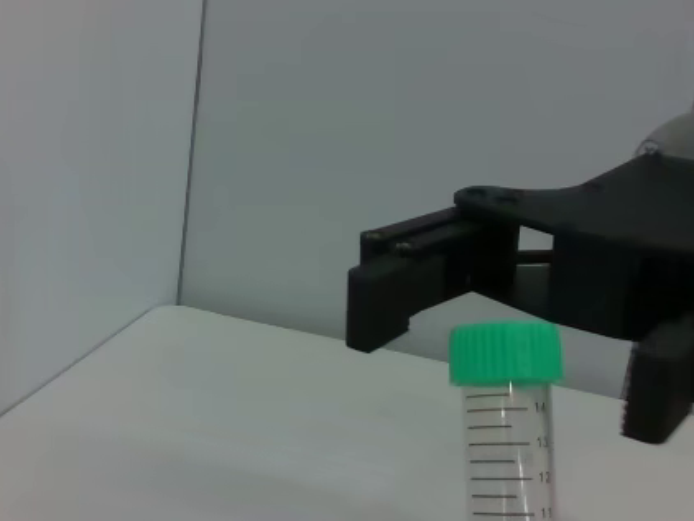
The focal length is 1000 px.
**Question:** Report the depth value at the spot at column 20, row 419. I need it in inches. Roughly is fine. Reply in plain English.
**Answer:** Relative to the camera, the spot at column 20, row 419 sits at a depth of 25 in.

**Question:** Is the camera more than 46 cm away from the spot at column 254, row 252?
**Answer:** Yes

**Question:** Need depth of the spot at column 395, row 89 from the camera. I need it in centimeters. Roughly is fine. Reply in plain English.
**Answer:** Measured from the camera, the spot at column 395, row 89 is 81 cm away.

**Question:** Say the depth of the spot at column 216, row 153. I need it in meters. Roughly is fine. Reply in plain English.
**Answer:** The spot at column 216, row 153 is at a depth of 0.86 m.

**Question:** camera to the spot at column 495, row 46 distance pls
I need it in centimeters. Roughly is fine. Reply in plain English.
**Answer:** The spot at column 495, row 46 appears at a camera distance of 79 cm.

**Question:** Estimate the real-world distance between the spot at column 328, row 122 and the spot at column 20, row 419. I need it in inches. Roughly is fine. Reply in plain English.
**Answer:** Measured in 3D, the distance from the spot at column 328, row 122 to the spot at column 20, row 419 is 14 in.

